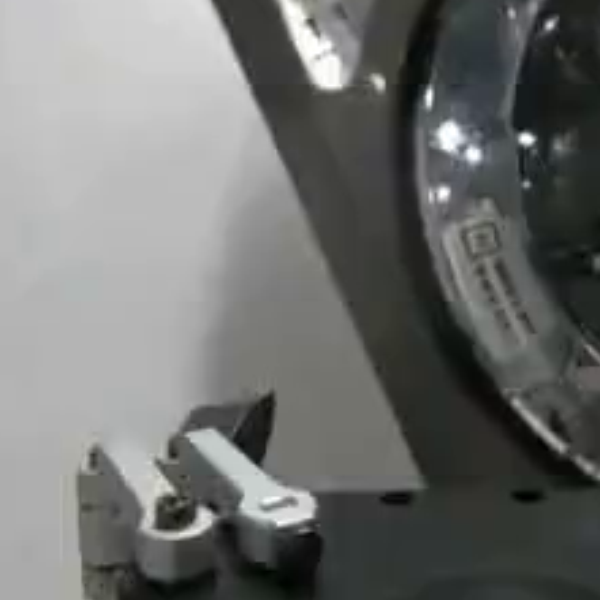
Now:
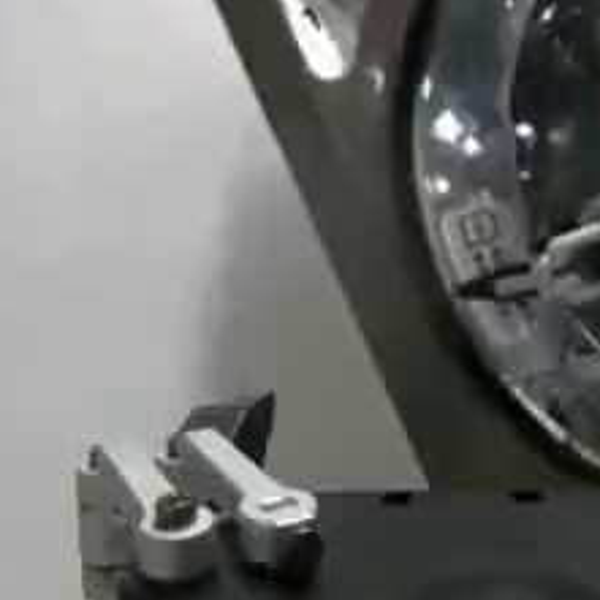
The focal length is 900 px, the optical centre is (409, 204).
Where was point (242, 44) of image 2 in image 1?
[244, 54]
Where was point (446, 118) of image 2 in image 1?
[448, 128]
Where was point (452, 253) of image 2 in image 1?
[453, 265]
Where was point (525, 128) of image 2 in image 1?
[527, 139]
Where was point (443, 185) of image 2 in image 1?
[445, 196]
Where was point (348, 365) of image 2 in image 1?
[348, 373]
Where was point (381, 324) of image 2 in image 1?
[381, 335]
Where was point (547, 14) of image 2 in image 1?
[549, 25]
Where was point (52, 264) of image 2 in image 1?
[52, 271]
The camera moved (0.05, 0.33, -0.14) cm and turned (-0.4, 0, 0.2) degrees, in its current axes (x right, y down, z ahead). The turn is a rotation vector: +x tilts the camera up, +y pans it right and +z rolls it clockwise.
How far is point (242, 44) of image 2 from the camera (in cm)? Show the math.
Match in image 1: (244, 54)
Lens distortion: small
With the camera's turn undone = (244, 54) rotated by (0.4, 0, -0.2) degrees = (243, 48)
Parallax in y = 48 - 44 = 4 px, too small to triangulate
Depth by eye ≈ 73.2 cm
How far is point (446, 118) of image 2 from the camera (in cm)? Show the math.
Match in image 1: (448, 128)
Lens distortion: small
With the camera's turn undone = (448, 128) rotated by (0.4, 0, -0.2) degrees = (448, 122)
Parallax in y = 122 - 118 = 4 px, too small to triangulate
Depth by eye ≈ 65.6 cm
